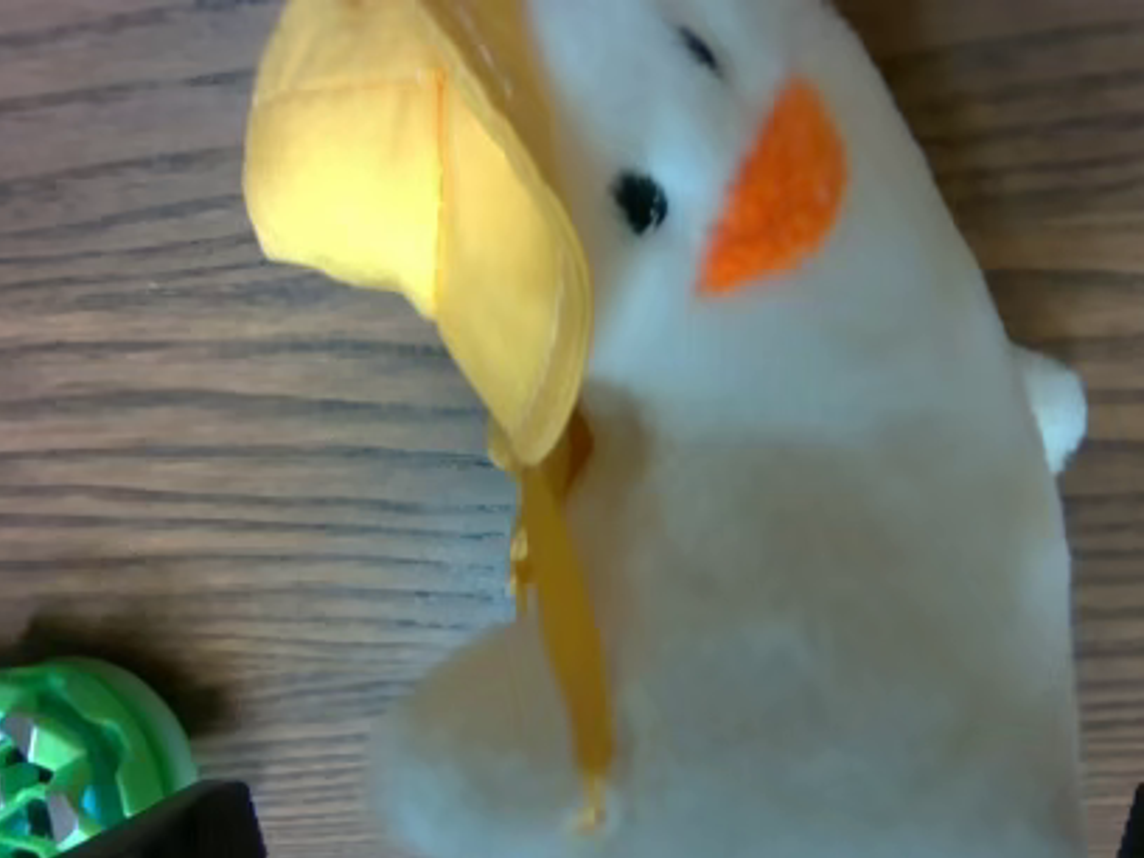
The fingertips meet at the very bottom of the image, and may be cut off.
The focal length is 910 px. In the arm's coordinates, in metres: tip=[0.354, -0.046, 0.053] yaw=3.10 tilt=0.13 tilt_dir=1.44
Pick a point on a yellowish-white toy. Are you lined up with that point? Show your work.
Yellowish-white toy: pixel (744, 752)
Spot straight below the gripper: (674, 834)
Gap right in the image ≈ 0.006 m
Gap up in the image ≈ 0.015 m
Image right, in the arm's axes = (cos(yaw), sin(yaw)) = (cos(3.10), sin(3.10)) = (-0.999, 0.042)
Image up, in the arm's axes = (-sin(yaw), cos(yaw)) = (-0.042, -0.999)
Move = gap right * image right + gap up * image up = 0.006 * (-0.999, 0.042) + 0.015 * (-0.042, -0.999) = (-0.007, -0.015) m
Goal = tip + move = (0.354, -0.046) + (-0.007, -0.015) = (0.347, -0.061) m
Distance to move = sqrt((-0.007)^2 + (-0.015)^2) = 0.017 m
Lined up (within 0.02 m)? 0.017 < 0.02, so yes
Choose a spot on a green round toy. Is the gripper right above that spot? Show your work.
Green round toy: pixel (40, 752)
Spot straight below the gripper: (674, 834)
Gap right in the image ≈ -0.100 m
Gap up in the image ≈ -0.027 m (measured parallel to the ground, though from here the point appears above the landing spot)
Image right, in the arm's axes = (cos(yaw), sin(yaw)) = (cos(3.10), sin(3.10)) = (-0.999, 0.042)
Image up, in the arm's axes = (-sin(yaw), cos(yaw)) = (-0.042, -0.999)
Move = gap right * image right + gap up * image up = -0.100 * (-0.999, 0.042) + (-0.027) * (-0.042, -0.999) = (0.101, 0.023) m
Goal = tip + move = (0.354, -0.046) + (0.101, 0.023) = (0.455, -0.023) m
Distance to move = sqrt(0.101^2 + 0.023^2) = 0.104 m
Lined up (within 0.02 m)? 0.104 >= 0.02, so no
